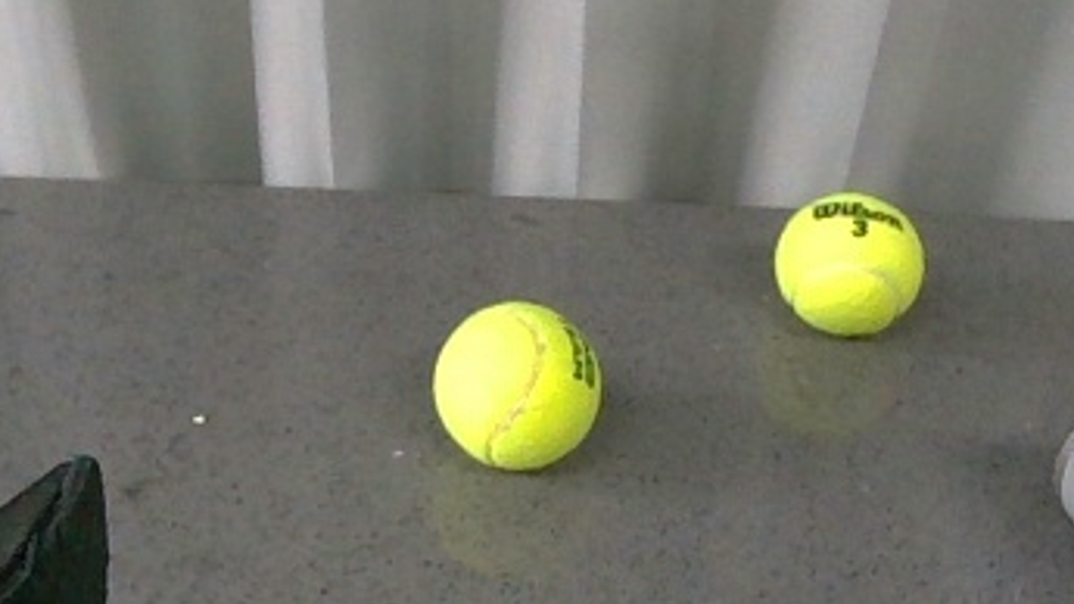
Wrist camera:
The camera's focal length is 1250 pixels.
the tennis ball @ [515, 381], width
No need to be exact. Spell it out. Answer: seven centimetres
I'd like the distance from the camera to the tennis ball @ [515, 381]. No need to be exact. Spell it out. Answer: forty-eight centimetres
